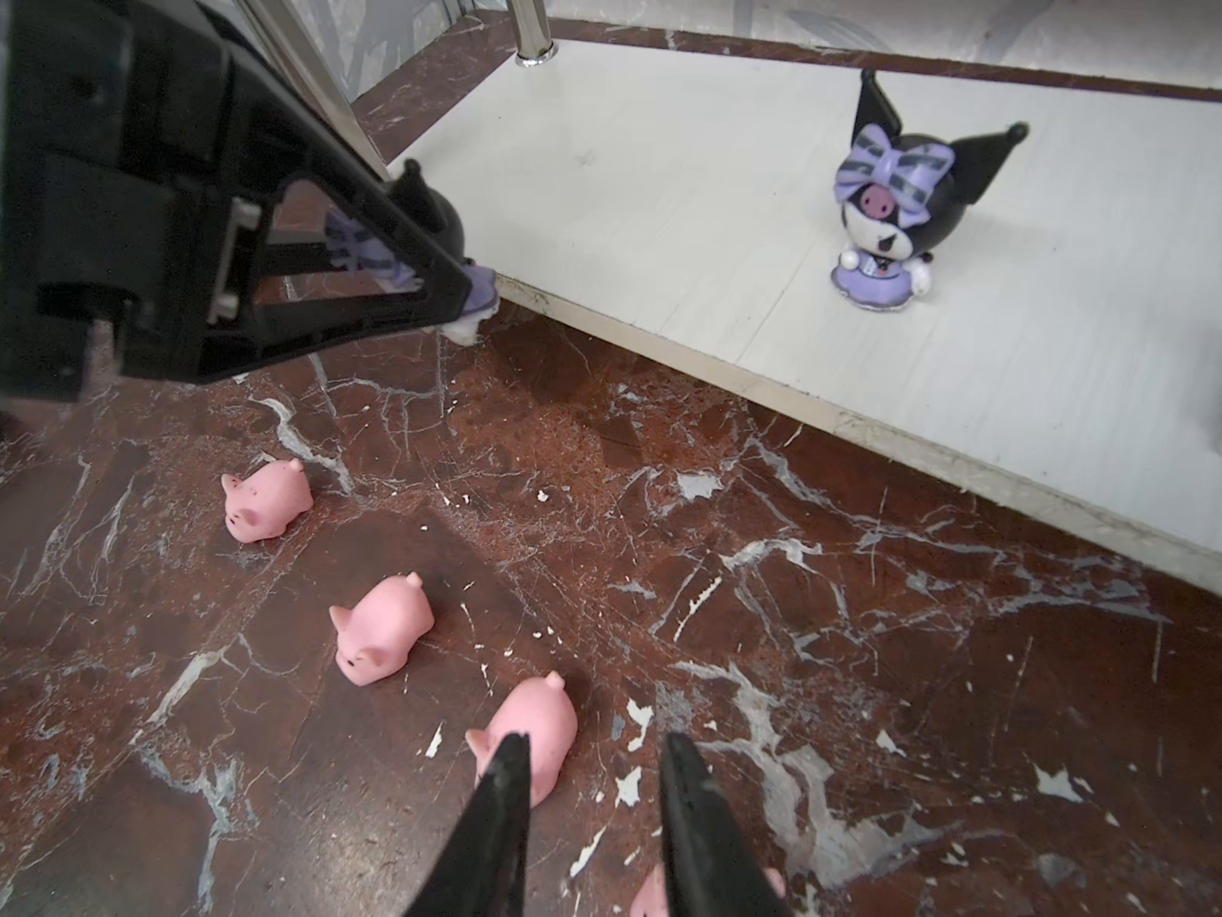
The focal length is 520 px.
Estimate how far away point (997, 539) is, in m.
0.211
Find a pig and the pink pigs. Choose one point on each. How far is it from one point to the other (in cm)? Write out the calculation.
Pig: at (539, 710), depth: about 19.3 cm
Pink pigs: at (383, 628), depth: about 22.4 cm
Offset across the image: about 7.3 cm
Depth offset = 22.4 - 19.3 = 3.1 cm
Total distance = sqrt(offset across the image^2 + depth offset^2) = sqrt(7.3^2 + 3.1^2) = 7.9 cm
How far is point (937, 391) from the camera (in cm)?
17.5
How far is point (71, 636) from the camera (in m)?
0.287
